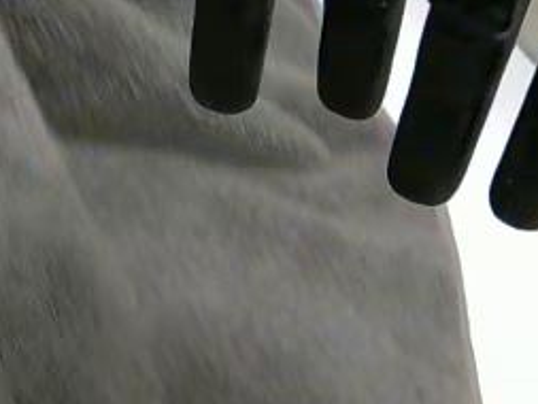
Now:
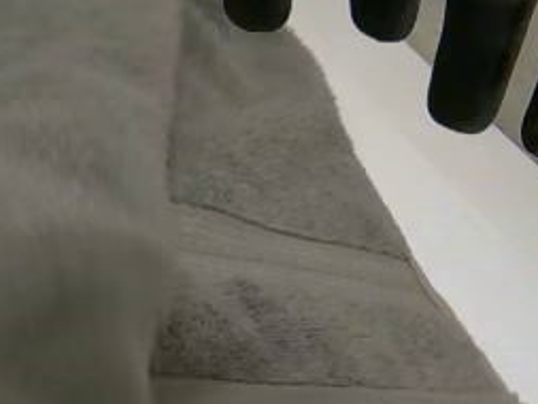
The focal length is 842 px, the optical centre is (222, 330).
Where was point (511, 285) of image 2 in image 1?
out of view
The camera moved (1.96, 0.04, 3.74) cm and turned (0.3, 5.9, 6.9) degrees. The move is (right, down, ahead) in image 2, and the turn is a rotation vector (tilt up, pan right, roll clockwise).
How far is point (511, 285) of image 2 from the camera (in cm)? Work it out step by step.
Same point in image 1: out of view, so can't triangulate
Depth by eye ~ 46.1 cm
